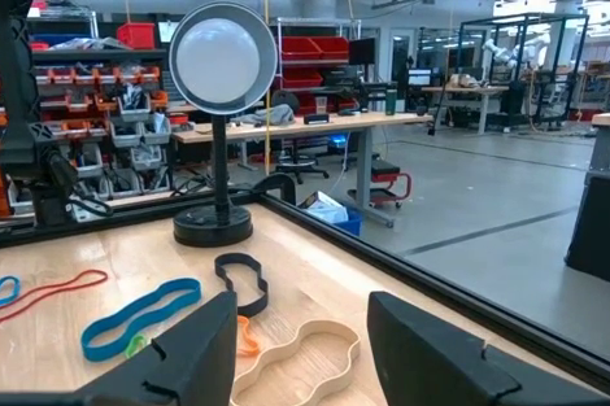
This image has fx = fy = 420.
**Question:** Please estimate the fingertips' distance from the desk lamp located at 222,52. I need it in cm. Round it. Use a full sentence.
**Answer:** The straight-line distance between the gripper tips and the desk lamp located at 222,52 is 43 cm.

